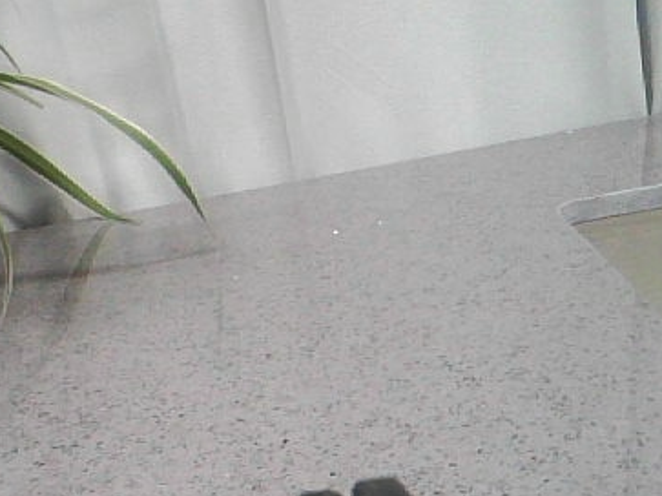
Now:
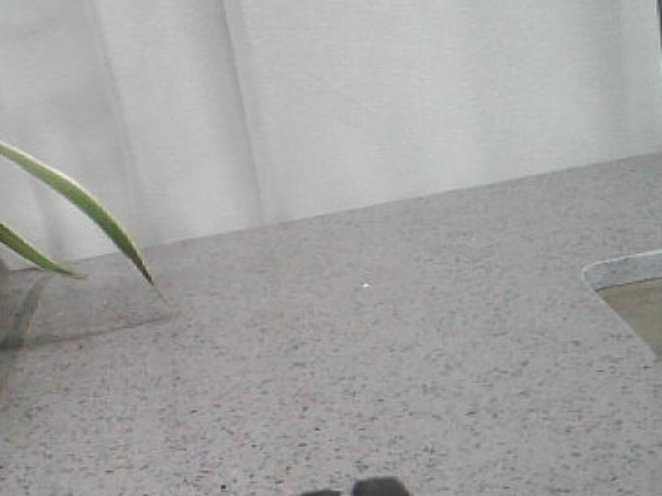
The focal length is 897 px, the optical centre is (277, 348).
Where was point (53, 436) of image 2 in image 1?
[130, 330]
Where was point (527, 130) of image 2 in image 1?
[523, 98]
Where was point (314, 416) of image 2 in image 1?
[338, 312]
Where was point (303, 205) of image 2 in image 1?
[328, 163]
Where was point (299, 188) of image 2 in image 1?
[325, 149]
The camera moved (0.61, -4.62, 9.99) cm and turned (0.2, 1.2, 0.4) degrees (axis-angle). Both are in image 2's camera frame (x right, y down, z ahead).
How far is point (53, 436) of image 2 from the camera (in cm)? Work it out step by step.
Match in image 1: (130, 330)
Lens distortion: small
Without the rotation = (130, 330) rotated by (-0.2, -1.2, -0.4) degrees = (111, 334)
Disparity in y = 334 - 436 = -102 px
Pixels from centre = 334 - 348 = -14 px
Depth = (focal length * move down - pixels from centre * move ahead) / disparity = (897 * (-4.62) - (-14) * 9.99) / (-102) = (-4144.14 - (-139.86)) / (-102) = -4004.28 / (-102) = 39.3 cm
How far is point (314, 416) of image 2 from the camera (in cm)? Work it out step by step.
Match in image 1: (338, 312)
Lens distortion: small
Without the rotation = (338, 312) rotated by (-0.2, -1.2, -0.4) degrees = (319, 315)
Disparity in y = 315 - 416 = -101 px
Pixels from centre = 315 - 348 = -33 px
Depth = (focal length * move down - pixels from centre * move ahead) / disparity = (897 * (-4.62) - (-33) * 9.99) / (-101) = (-4144.14 - (-329.67)) / (-101) = -3814.47 / (-101) = 37.8 cm
